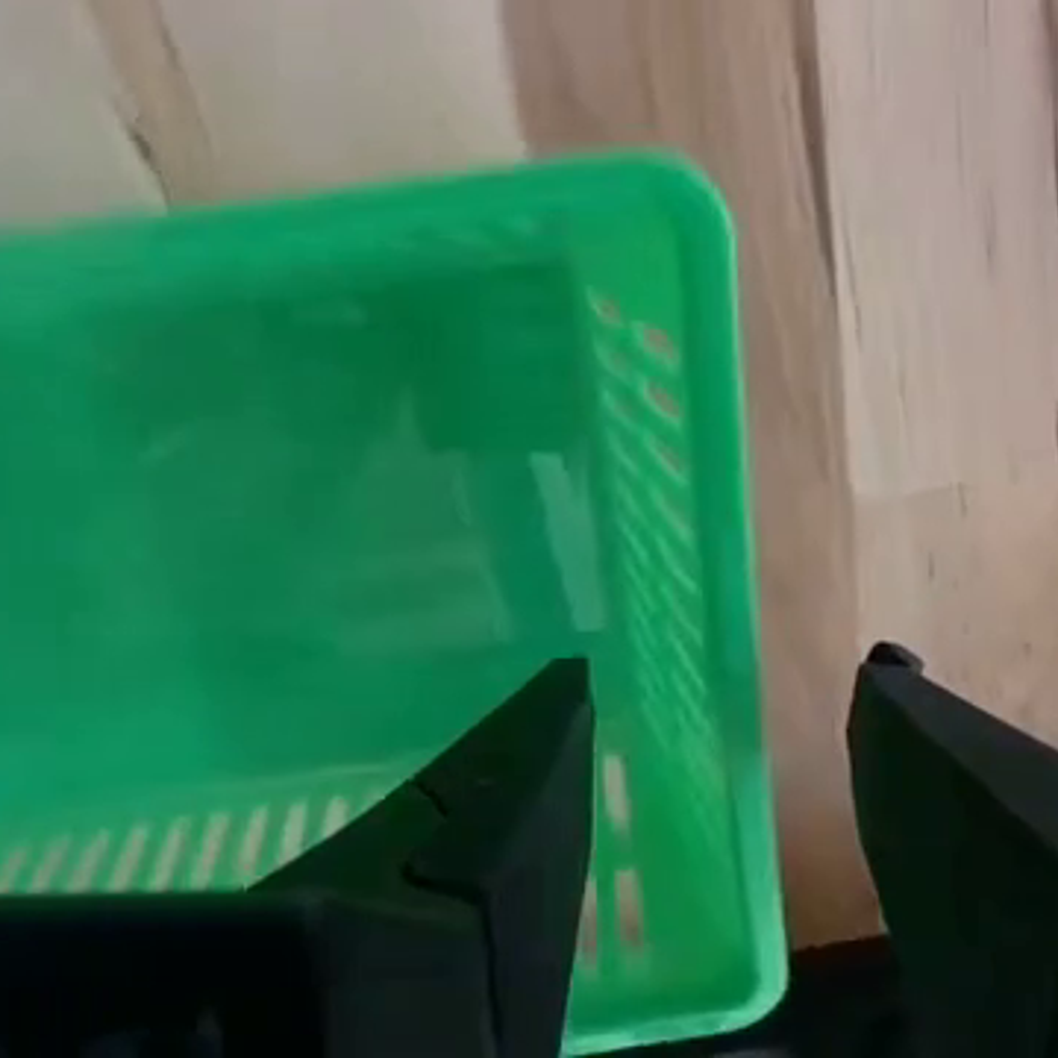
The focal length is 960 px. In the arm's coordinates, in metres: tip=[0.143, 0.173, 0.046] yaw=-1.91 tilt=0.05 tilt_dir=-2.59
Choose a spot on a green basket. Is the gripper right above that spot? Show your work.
Green basket: at (171, 495)
Where the gripper would land: (686, 504)
Gap right in the image ≈ -0.085 m
Gap up in the image ≈ 0.005 m
Image right, in the arm's axes = (cos(yaw), sin(yaw)) = (cos(-1.91), sin(-1.91)) = (-0.333, -0.943)
Image up, in the arm's axes = (-sin(yaw), cos(yaw)) = (0.943, -0.333)
Move = gap right × image right + gap up × image up = -0.085 × (-0.333, -0.943) + 0.005 × (0.943, -0.333) = (0.033, 0.078) m
New position = tip + move = (0.143, 0.173) + (0.033, 0.078) = (0.176, 0.251) m
Distance to move = √(0.033² + 0.078²) = 0.085 m
Lined up (within 0.02 m)? 0.085 ≥ 0.02, so no
